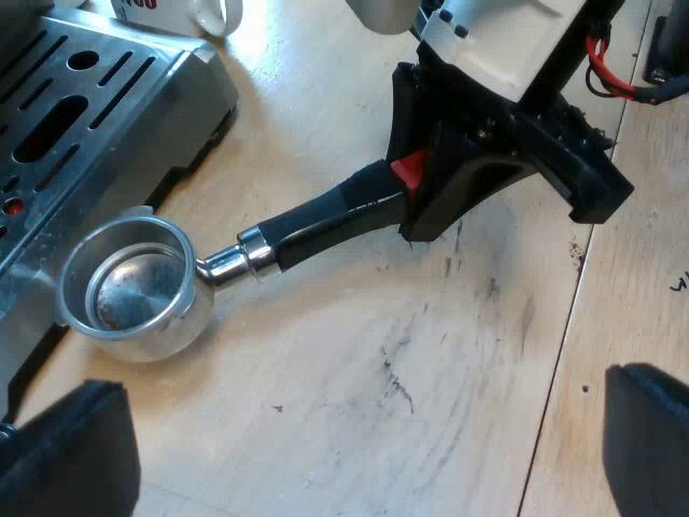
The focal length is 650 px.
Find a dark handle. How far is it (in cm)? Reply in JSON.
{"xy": [369, 201], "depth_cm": 30.9}
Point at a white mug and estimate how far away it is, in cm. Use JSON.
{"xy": [199, 21], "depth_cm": 48.7}
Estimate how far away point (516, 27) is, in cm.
24.7
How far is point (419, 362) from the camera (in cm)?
34.1
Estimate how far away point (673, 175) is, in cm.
41.2
